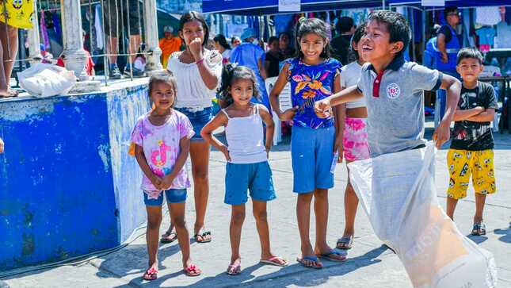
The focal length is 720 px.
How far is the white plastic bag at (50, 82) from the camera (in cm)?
489.1
